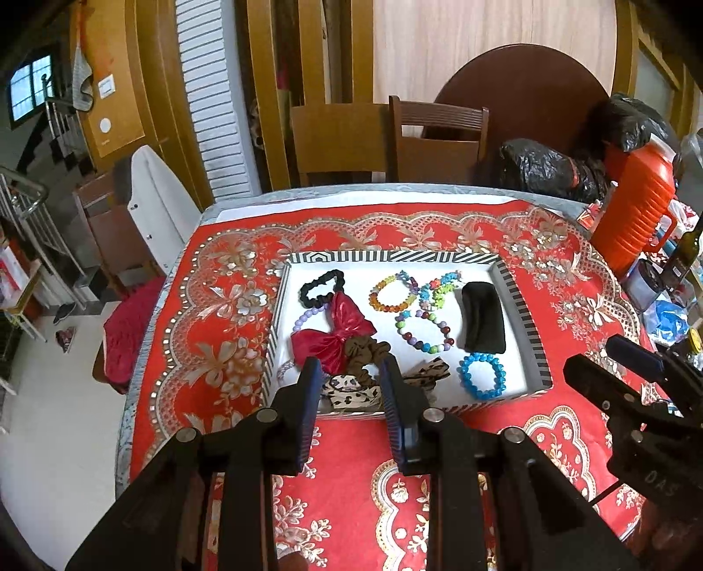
How distant is the red bow at column 340, row 336 from the striped-rim white tray at column 520, row 302?
A. 6.8in
B. 4.6in
C. 9.9in
D. 14.6in
C.
depth from camera for the point at column 460, row 93
A. 31.8in
B. 139.3in
C. 66.6in
A.
I want to know how far the black scrunchie at column 320, row 286 is from the camera.
A. 15.2in
B. 7.1in
C. 3.3in
A.
